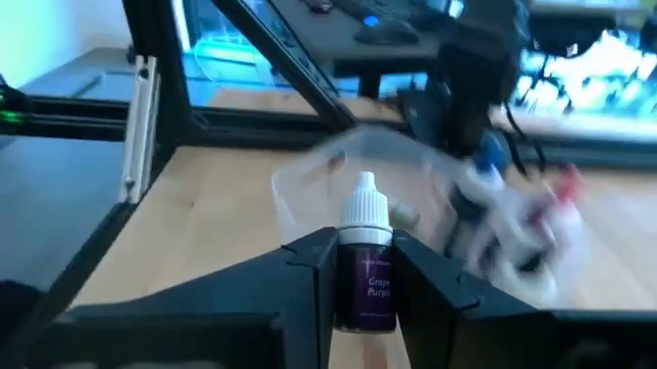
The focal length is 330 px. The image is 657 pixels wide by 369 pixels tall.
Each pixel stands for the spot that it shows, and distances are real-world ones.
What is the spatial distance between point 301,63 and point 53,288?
30.4 cm

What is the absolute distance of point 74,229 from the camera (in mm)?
284

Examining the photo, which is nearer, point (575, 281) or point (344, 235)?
point (344, 235)

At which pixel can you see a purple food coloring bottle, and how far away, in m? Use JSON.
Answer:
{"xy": [365, 260], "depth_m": 0.090}

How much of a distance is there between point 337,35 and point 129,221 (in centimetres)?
45.4

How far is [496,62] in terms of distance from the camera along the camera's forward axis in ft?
1.100

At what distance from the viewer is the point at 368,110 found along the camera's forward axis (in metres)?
0.497

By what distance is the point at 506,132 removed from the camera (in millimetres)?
443

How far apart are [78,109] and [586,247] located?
578 millimetres

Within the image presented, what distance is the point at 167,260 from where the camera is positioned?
26.7cm

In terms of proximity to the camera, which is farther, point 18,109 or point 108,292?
point 18,109

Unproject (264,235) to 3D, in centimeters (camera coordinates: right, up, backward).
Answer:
(-6.3, -4.4, -29.7)

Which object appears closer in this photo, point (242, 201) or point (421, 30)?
point (242, 201)

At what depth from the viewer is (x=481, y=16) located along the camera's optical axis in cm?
33.1

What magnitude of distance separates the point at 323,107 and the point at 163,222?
21.1 centimetres

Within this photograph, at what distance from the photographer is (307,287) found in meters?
0.063

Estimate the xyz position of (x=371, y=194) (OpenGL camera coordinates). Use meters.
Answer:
(0.011, -0.002, -0.105)

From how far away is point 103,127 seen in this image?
384mm
